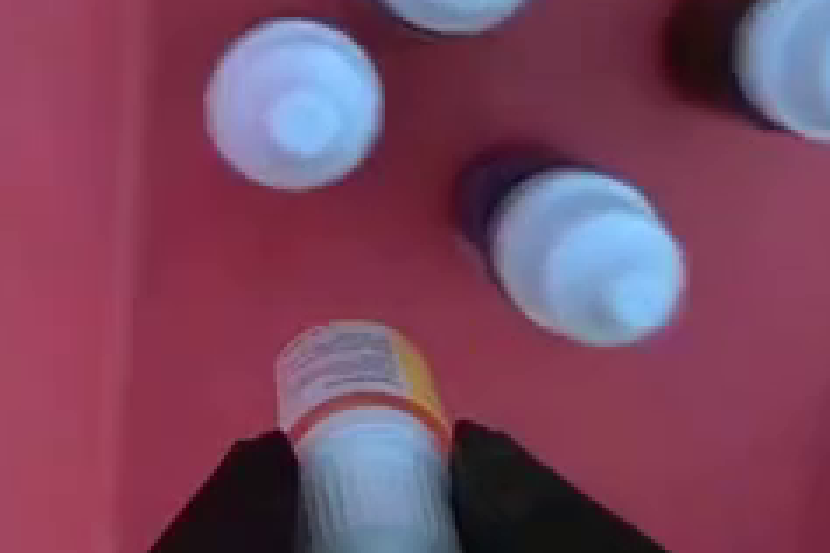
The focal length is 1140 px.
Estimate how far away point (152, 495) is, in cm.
16.2
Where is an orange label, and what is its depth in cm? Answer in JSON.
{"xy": [358, 383], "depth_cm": 10.7}
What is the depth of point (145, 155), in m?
0.152
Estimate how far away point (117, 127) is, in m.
0.151
